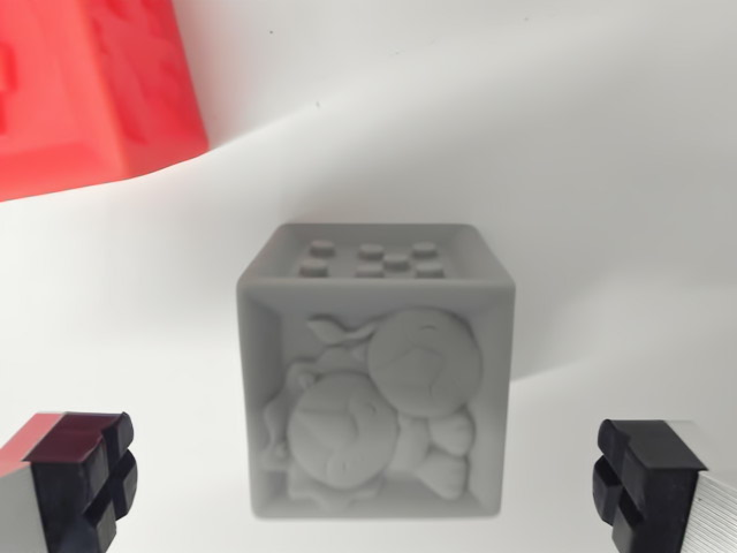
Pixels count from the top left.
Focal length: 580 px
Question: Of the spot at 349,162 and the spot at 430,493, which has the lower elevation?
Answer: The spot at 349,162 is lower.

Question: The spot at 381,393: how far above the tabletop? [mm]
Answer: Its height is 50 millimetres.

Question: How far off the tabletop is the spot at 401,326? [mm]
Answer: It's 50 millimetres up.

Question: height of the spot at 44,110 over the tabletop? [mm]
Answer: Its height is 49 millimetres.

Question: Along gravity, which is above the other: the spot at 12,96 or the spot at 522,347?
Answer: The spot at 12,96 is higher.

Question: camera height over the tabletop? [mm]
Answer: It's 159 millimetres up.

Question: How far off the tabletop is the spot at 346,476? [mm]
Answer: It's 52 millimetres up.

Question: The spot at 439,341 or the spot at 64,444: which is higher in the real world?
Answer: The spot at 64,444 is higher.

